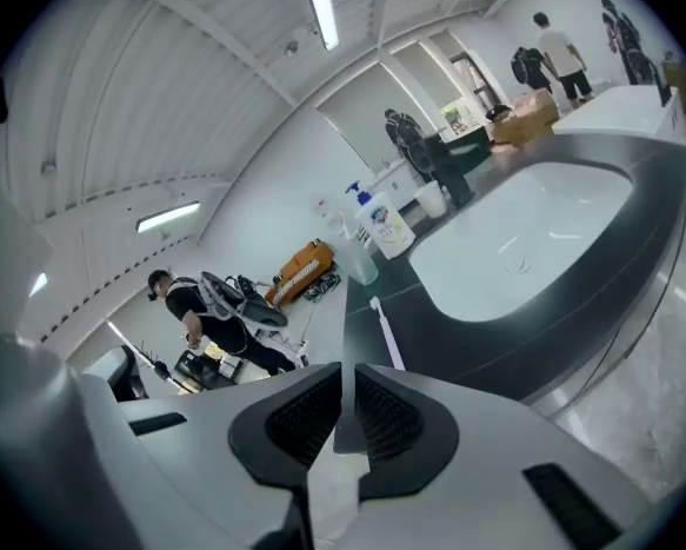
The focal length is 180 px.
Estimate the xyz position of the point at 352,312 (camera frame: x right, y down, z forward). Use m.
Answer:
(0.020, 0.083, 0.383)

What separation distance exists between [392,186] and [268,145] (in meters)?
2.412

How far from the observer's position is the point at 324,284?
290.9cm

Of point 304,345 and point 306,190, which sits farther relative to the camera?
point 306,190

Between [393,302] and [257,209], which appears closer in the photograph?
[393,302]

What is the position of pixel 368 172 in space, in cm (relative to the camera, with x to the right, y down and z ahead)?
(46.2, -185.8, 294.5)

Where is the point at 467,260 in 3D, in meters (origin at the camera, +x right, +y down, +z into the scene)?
(0.199, -0.023, 0.249)

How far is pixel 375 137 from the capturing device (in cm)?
267.2

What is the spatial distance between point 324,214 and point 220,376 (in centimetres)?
332.8

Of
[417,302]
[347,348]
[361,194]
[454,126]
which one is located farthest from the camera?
[454,126]

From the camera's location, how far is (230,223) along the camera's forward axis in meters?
3.468

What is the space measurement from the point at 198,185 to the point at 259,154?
129.3cm

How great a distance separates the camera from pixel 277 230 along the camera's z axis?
3.524 metres

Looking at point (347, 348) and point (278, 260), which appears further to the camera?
point (278, 260)

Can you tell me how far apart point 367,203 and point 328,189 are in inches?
122.92

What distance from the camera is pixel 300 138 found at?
8.949ft

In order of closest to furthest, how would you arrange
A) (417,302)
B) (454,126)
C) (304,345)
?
(417,302) → (304,345) → (454,126)

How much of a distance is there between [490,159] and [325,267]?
3.400m

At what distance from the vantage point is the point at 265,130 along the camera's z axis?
2489 millimetres

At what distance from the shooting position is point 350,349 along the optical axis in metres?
0.301

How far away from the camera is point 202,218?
10.791ft

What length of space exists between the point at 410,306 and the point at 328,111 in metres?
3.723

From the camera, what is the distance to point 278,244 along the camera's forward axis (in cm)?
367.1
